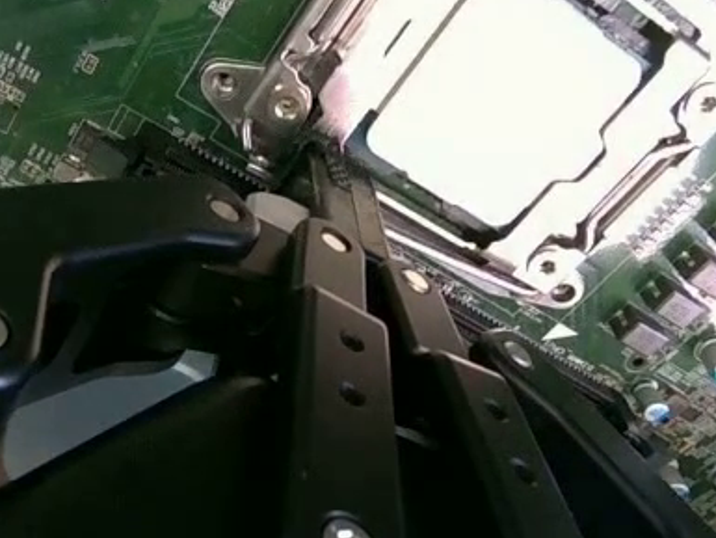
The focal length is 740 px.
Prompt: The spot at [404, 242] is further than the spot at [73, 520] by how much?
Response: It's 10.8 cm farther away.

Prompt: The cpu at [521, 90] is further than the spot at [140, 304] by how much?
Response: It's 4.1 cm farther away.

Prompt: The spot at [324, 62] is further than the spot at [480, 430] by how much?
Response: It's 5.1 cm farther away.

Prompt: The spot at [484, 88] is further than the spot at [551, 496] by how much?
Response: It's 5.7 cm farther away.

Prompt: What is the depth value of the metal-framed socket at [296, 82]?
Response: Somewhere near 14.4 cm.

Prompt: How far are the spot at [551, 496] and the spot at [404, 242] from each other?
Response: That's roughly 9.0 cm.

